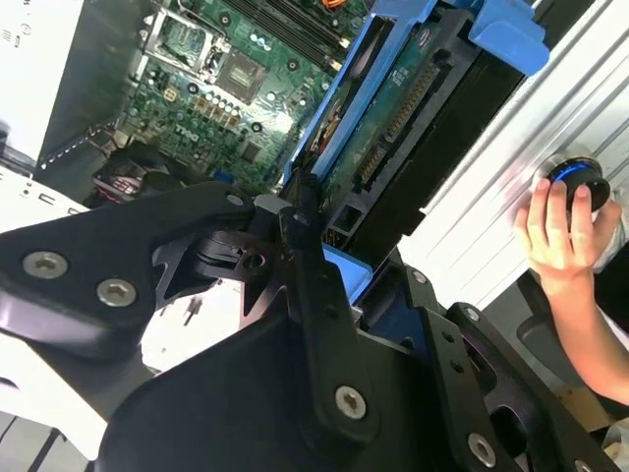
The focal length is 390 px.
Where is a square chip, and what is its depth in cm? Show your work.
Location: (241, 78)
Opposite edges: (223, 66), (260, 88)
Apparent size = sqrt((260 - 223)^2 + (88 - 66)^2) = 43 px
True size ≈ 4.2 cm
Depth = focal length * true size / apparent size = 390 * 4.2 / 43 = 38.1 cm
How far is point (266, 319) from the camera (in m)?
0.082
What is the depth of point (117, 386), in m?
0.063
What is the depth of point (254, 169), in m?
0.445
